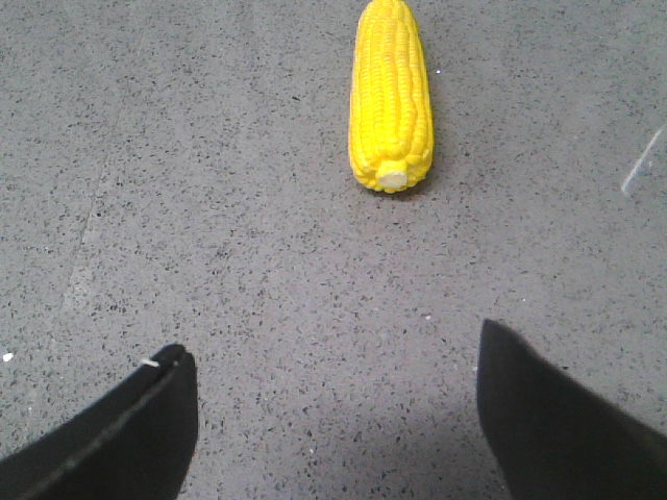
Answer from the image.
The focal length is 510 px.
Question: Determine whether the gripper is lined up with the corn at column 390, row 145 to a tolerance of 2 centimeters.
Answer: nope

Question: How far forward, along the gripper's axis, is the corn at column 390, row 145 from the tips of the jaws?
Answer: 0.186 meters

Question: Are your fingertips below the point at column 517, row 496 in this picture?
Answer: nope

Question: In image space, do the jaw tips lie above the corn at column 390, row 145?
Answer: nope

